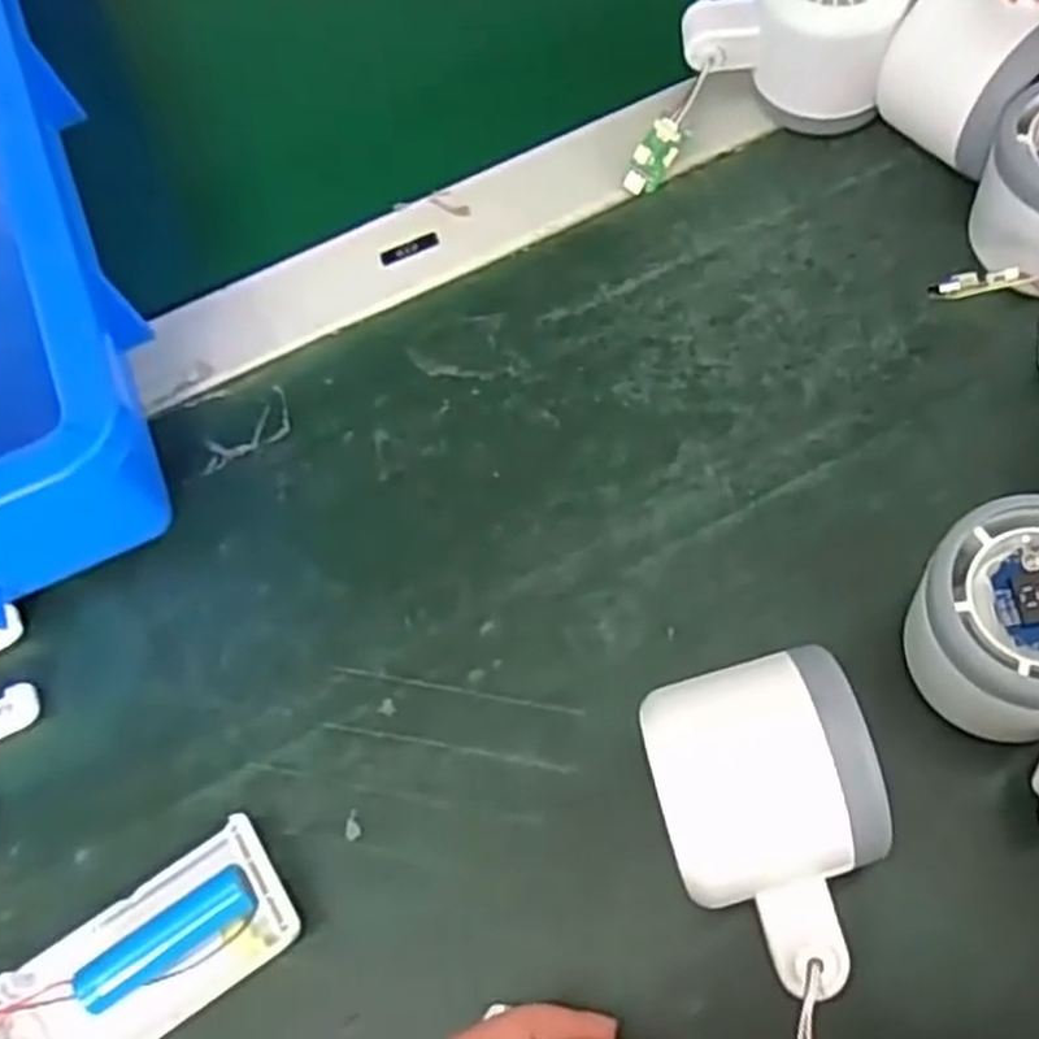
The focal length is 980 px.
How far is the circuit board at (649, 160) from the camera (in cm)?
38.8
